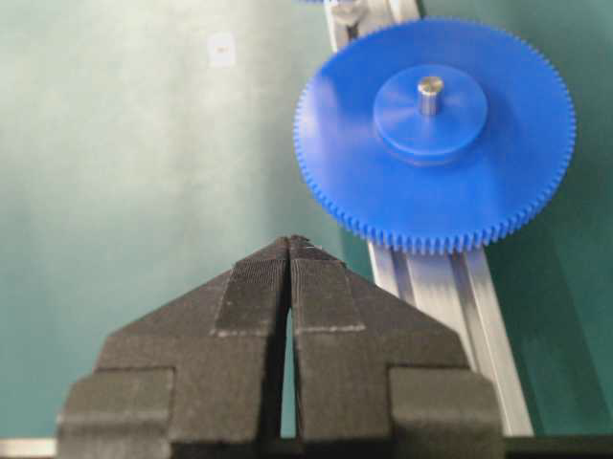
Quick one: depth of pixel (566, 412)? approximately 31.6 centimetres
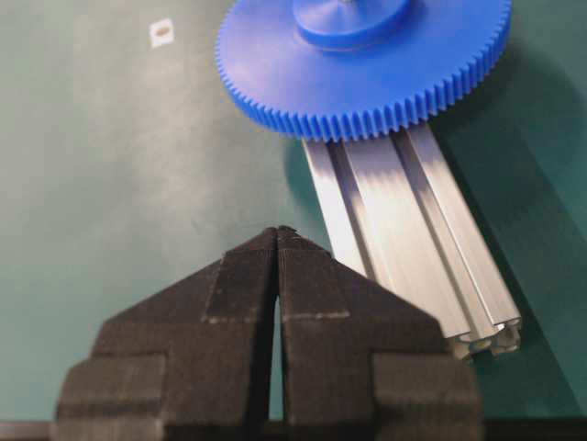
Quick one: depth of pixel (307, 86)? approximately 28.3 centimetres
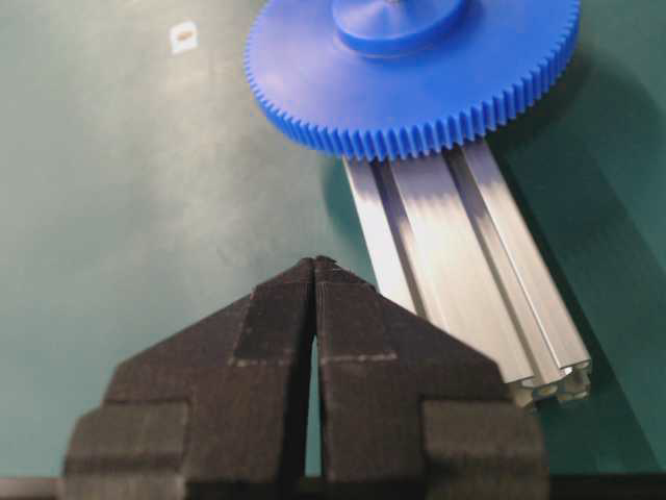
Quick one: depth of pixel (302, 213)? approximately 32.5 centimetres
